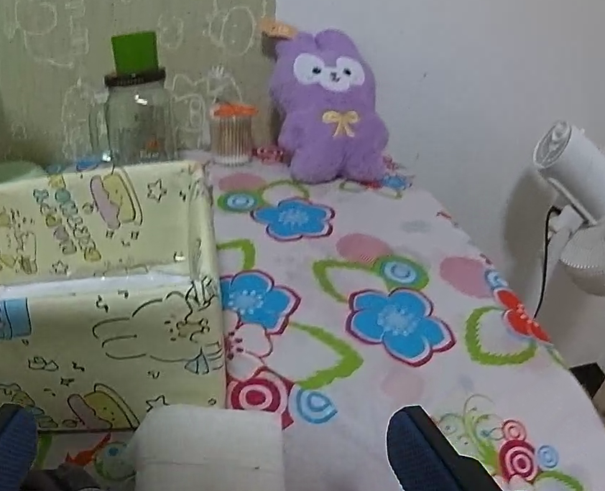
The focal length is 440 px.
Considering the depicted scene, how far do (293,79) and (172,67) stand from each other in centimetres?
17.9

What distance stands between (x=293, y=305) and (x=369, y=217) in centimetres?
17.0

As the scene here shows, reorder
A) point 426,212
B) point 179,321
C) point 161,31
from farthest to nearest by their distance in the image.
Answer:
point 161,31 → point 426,212 → point 179,321

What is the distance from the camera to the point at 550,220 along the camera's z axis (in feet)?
2.061

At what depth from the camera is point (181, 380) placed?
20.1cm

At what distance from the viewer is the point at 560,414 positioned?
0.791ft

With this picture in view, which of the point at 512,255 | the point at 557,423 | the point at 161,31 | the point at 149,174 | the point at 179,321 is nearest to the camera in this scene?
the point at 179,321

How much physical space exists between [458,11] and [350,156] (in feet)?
1.098

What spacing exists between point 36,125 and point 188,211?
0.427 meters

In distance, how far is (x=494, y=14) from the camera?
0.602 meters

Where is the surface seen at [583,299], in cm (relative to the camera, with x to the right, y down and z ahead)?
(73.7, 11.6, 97.5)

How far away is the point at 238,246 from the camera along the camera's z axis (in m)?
0.391

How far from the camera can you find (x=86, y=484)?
15.5 cm

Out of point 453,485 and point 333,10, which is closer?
point 453,485

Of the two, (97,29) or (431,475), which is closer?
(431,475)

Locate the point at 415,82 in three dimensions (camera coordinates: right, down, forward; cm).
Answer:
(18.3, -25.1, 64.2)

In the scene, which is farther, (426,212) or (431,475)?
(426,212)

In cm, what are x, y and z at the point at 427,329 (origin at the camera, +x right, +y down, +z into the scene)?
(9.2, 5.8, 30.8)

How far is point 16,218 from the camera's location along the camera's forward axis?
0.274 meters

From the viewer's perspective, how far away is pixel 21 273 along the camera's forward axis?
291 mm

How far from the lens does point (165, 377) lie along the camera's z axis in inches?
7.76

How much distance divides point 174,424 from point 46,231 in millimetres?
185

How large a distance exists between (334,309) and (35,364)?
0.683 ft
